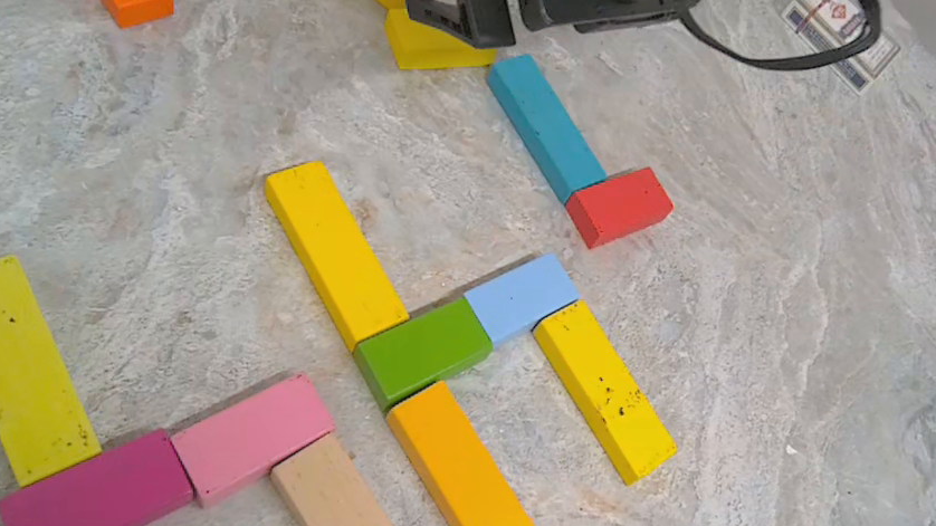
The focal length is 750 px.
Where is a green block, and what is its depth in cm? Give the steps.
Location: (439, 343)
Edges: (365, 380), (480, 322)
Size in the image = √((480 − 365)² + (380 − 322)²) = 129 px
Actual size ≈ 6.1 cm
Distance from the camera = focal length × actual size ÷ size in the image = 750 × 6.1 ÷ 129 = 35.5 cm
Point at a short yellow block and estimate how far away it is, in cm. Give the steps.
Location: (610, 399)
Edges: (556, 314), (655, 469)
Size in the image = √((655 − 556)² + (469 − 314)²) = 184 px
Actual size ≈ 8.8 cm
Distance from the camera = focal length × actual size ÷ size in the image = 750 × 8.8 ÷ 184 = 35.9 cm
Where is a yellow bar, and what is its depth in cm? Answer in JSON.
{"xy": [0, 325], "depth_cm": 29.1}
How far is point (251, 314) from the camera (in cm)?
33.5
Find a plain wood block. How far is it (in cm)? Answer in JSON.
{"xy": [320, 483], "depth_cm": 31.1}
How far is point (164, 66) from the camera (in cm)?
36.7
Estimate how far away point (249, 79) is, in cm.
38.3
